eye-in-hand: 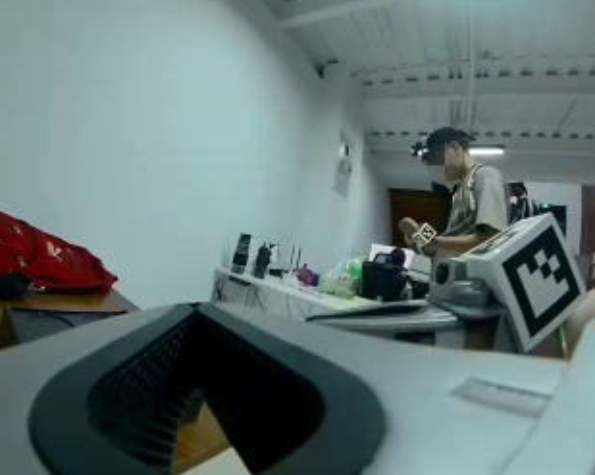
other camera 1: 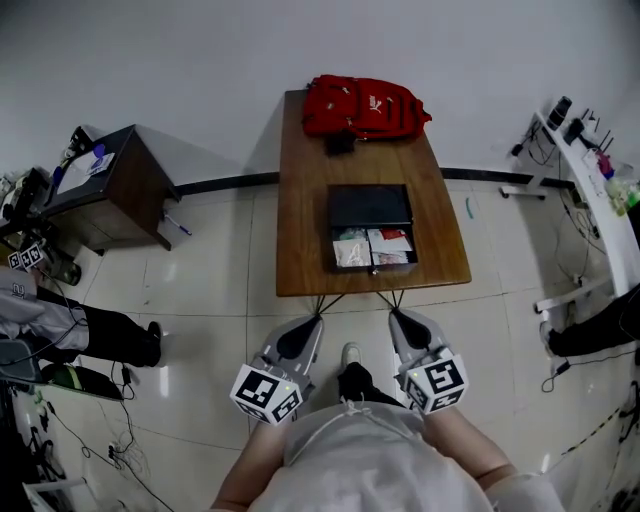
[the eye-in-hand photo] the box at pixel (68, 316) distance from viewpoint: 40.4 centimetres.
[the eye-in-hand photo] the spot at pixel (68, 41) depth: 68.6 centimetres.
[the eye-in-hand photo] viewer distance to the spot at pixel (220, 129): 157.7 centimetres.
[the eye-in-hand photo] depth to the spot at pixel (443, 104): 343.2 centimetres.
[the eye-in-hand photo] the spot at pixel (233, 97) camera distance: 163.3 centimetres.
